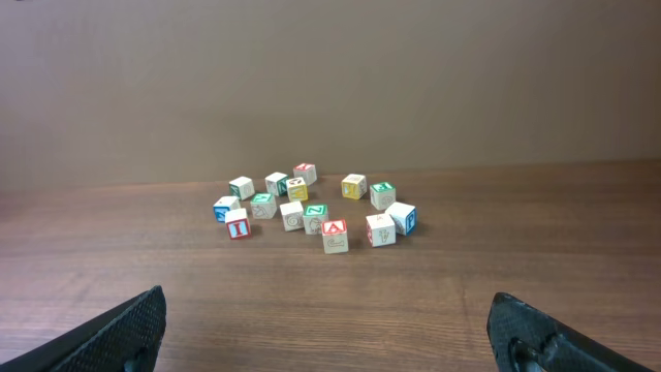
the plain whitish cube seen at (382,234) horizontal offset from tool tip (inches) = right by 2.6
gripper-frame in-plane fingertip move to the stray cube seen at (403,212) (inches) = right by 3.8, then down by 5.6
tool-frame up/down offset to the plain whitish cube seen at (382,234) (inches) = down by 6.2
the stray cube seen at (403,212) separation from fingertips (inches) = 14.0
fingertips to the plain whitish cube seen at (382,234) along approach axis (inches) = 11.1
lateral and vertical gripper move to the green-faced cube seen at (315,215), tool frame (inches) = left by 0.7, then down by 6.1
